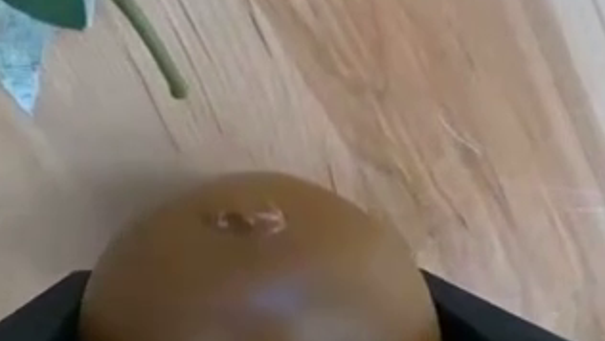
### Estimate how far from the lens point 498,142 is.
11 centimeters.

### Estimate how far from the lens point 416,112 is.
10 centimeters.

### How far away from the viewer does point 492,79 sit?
10 centimeters.

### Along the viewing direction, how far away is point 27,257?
11 centimeters.

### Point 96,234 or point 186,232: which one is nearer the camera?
Point 186,232.

